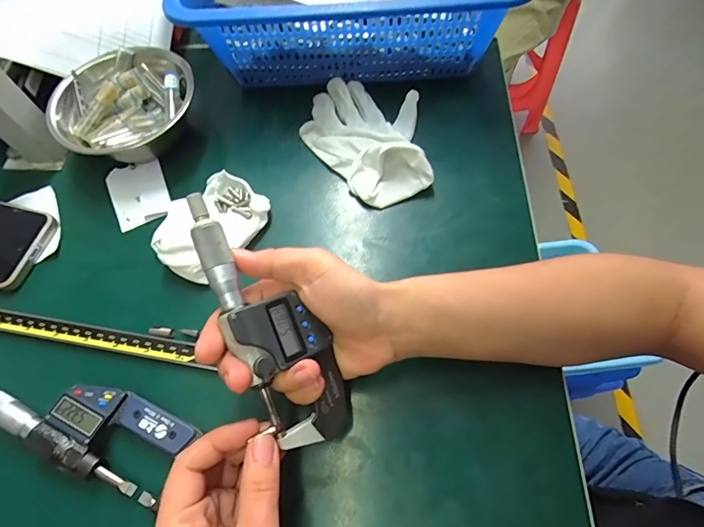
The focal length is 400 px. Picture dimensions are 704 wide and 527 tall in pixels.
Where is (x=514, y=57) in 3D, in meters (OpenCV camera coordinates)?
(0.366, -0.464, 0.891)

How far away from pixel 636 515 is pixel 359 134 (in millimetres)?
396

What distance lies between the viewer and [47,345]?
30.7cm

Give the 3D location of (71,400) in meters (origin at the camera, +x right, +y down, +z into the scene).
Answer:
(-0.190, 0.093, 0.269)

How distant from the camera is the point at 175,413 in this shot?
0.909 ft

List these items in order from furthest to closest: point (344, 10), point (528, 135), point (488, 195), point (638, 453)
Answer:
point (528, 135), point (638, 453), point (488, 195), point (344, 10)

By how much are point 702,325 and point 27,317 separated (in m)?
0.468

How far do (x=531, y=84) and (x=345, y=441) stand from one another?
1.233 meters

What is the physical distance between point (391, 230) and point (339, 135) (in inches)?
4.08

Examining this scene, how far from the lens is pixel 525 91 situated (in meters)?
1.193

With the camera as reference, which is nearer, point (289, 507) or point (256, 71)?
point (289, 507)

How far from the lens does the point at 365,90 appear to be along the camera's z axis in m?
0.391

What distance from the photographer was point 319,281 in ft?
0.719

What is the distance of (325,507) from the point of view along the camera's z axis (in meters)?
0.252

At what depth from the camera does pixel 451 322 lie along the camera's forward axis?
0.236 meters

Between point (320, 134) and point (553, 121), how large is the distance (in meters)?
1.381

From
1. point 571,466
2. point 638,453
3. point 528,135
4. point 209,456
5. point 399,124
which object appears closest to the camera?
point 209,456

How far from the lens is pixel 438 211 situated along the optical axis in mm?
337

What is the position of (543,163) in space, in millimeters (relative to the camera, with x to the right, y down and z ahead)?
(675, -351, 1393)

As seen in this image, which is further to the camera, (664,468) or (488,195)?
(664,468)

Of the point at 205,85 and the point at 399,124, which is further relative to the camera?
the point at 205,85

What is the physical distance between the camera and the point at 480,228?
329 millimetres

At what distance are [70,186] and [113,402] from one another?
22.0 cm
